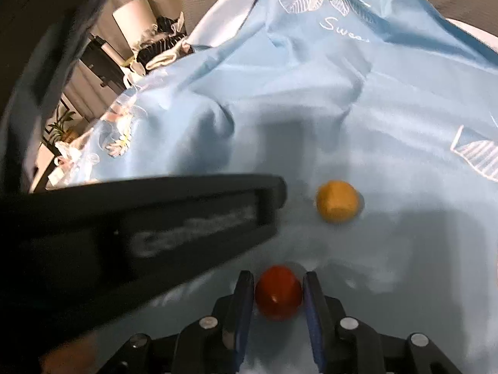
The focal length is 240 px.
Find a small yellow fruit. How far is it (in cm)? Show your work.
Location: (336, 198)
Endpoints: (316, 201), (359, 201)
Size in the image = 359 - 316 = 43 px
Real size ~ 2.6 cm
Distance from the camera = focal length * real size / size in the image = 240 * 2.6 / 43 = 14.5 cm
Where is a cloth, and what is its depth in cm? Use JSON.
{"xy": [341, 78], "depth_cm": 18.0}
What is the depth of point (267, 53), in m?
0.28
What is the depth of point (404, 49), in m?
0.26
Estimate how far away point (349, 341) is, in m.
0.07
